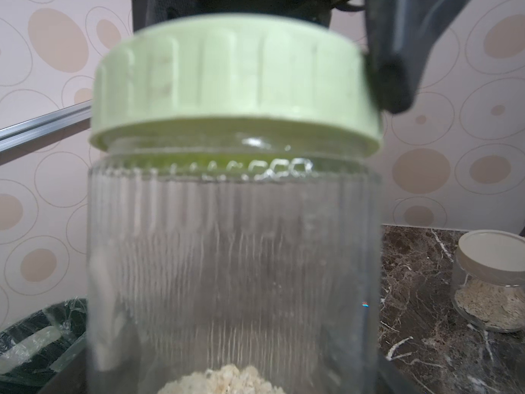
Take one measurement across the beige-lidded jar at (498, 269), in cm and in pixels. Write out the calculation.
Actual span ≈ 13.2 cm
Endpoints: (484, 328), (507, 232)
Span in the image = sqrt((507 - 484)^2 + (328 - 232)^2) = 99 px
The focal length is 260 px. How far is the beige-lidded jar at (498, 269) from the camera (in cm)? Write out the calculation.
Depth = focal length * actual span / span in the image = 260 * 13.2 / 99 = 34.7 cm
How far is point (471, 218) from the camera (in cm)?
56.4
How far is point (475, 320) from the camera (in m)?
0.370
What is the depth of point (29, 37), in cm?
46.1
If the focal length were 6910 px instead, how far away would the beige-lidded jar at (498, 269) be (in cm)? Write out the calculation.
Depth = focal length * actual span / span in the image = 6910 * 13.2 / 99 = 921.3 cm
